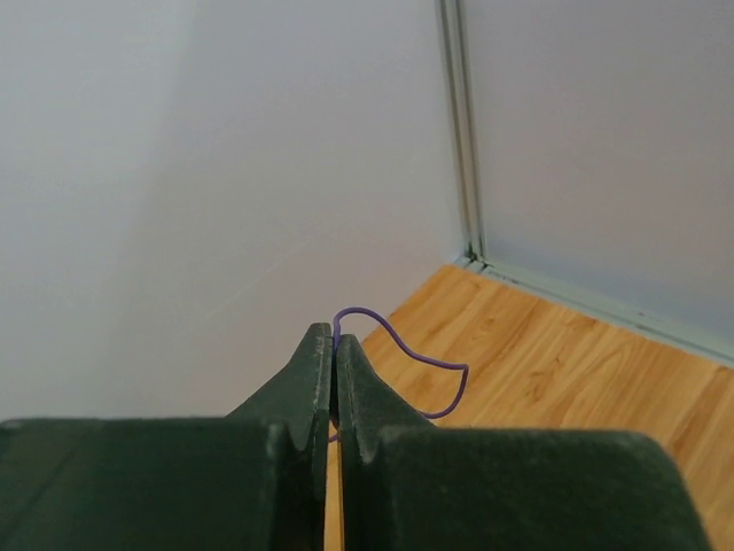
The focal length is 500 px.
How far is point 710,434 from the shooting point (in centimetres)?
60.2

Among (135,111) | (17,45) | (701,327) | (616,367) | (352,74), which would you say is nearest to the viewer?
(17,45)

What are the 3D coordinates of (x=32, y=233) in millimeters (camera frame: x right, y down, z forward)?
(-305, -38, 430)

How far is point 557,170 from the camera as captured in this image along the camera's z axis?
0.764 metres

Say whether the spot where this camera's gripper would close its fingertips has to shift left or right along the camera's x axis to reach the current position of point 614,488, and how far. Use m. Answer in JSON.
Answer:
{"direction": "right", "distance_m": 0.026}

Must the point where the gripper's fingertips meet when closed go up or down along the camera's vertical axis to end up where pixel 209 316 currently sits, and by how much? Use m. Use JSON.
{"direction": "down", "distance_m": 0.030}

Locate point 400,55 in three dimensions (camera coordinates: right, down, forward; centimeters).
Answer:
(4.6, -30.4, 69.1)

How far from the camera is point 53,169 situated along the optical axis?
1.399ft

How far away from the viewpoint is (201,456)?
0.032m

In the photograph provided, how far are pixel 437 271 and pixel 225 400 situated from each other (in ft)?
1.507

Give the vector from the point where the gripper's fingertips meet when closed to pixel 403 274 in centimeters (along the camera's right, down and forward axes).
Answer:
(7.0, -2.1, 71.4)

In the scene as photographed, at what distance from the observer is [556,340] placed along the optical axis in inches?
29.79

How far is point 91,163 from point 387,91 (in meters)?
0.406

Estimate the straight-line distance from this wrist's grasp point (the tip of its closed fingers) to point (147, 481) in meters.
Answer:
0.118

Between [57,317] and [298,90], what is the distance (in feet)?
1.200

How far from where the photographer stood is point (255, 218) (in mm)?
603

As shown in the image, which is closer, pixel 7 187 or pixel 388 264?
pixel 7 187

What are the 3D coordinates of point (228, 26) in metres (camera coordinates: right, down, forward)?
(-0.143, -0.256, 0.502)

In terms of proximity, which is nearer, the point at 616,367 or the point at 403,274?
the point at 616,367

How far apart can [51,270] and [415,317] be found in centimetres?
56.2

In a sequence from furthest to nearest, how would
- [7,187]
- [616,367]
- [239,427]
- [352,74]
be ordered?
[616,367] > [352,74] > [7,187] > [239,427]

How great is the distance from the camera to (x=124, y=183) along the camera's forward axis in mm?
475

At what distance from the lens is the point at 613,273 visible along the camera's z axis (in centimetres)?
80.8

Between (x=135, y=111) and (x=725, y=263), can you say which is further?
(x=725, y=263)

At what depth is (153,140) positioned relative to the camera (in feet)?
1.586

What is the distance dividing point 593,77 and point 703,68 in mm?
119

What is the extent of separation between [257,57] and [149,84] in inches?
4.99
